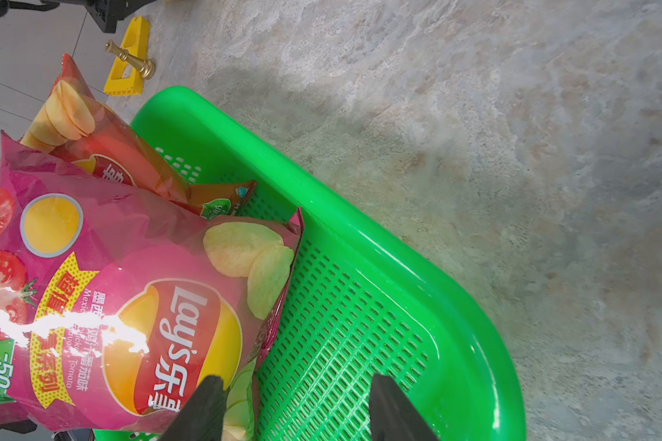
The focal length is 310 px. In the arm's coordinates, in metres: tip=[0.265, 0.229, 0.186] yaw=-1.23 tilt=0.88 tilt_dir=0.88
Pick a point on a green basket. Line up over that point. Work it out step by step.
Green basket: pixel (375, 313)
Going straight down, the gripper lands at: (416, 337)
Gap right in the image ≈ -0.031 m
Gap up in the image ≈ 0.015 m
Image right, in the arm's axes = (cos(yaw), sin(yaw)) = (cos(-1.23), sin(-1.23)) = (0.334, -0.942)
Image up, in the arm's axes = (-sin(yaw), cos(yaw)) = (0.942, 0.334)
Move = gap right * image right + gap up * image up = -0.031 * (0.334, -0.942) + 0.015 * (0.942, 0.334) = (0.004, 0.034) m
New position = tip + move = (0.265, 0.229) + (0.004, 0.034) = (0.269, 0.263) m
Length of the move = sqrt(0.004^2 + 0.034^2) = 0.034 m
Lined up before moving (within 0.02 m)? 0.034 >= 0.02, so no
